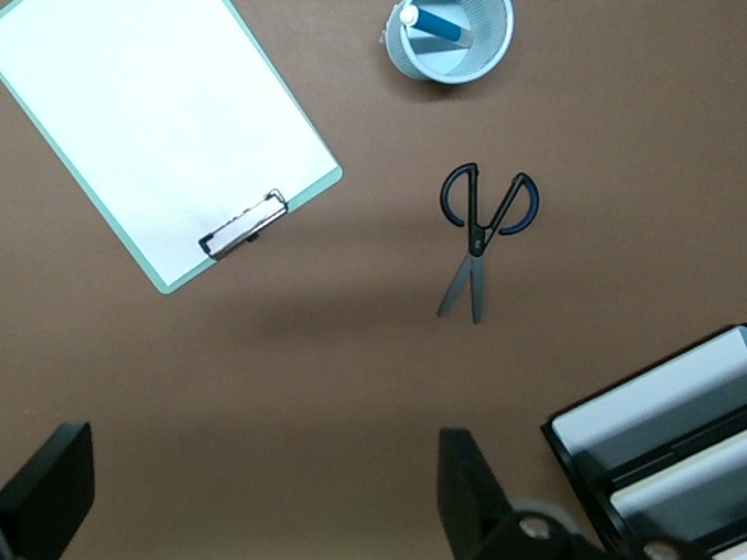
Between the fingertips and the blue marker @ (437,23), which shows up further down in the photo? The fingertips are further down in the photo.
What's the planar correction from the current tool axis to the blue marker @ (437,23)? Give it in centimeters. Move 11.9 centimeters to the right and 18.9 centimeters up.
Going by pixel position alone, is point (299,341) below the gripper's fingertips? No.
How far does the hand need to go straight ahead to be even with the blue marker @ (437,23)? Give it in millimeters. Estimated 342 millimeters.
